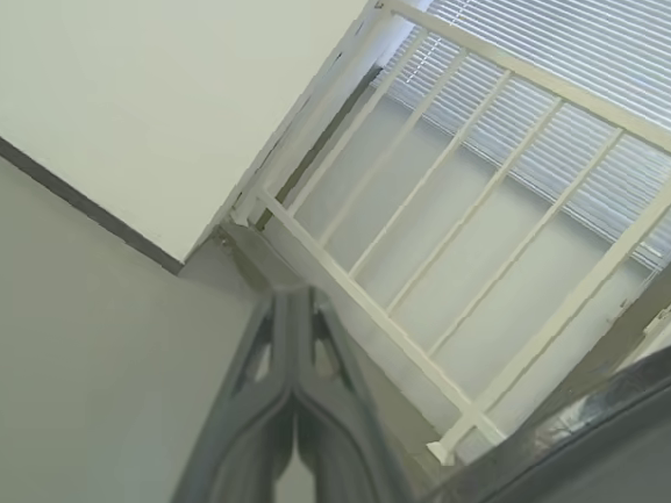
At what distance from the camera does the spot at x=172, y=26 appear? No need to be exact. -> 1.4 m
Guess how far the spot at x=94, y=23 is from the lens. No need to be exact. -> 1.3 m
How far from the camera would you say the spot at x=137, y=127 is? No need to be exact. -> 1.4 m
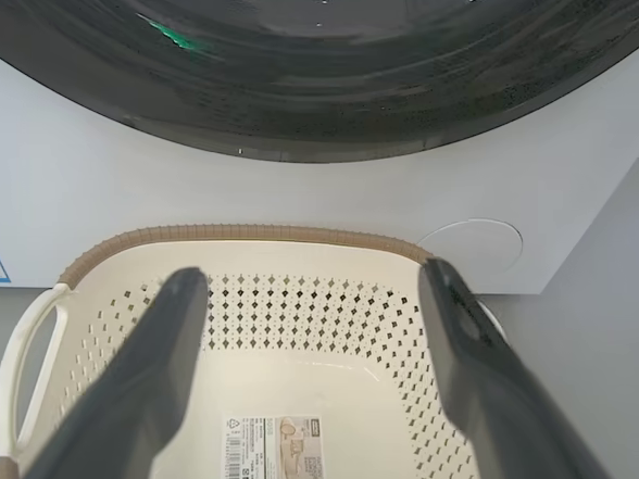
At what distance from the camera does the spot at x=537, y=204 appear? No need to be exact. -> 0.4 m
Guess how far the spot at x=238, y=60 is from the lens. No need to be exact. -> 0.3 m
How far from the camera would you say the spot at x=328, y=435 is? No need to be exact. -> 0.4 m
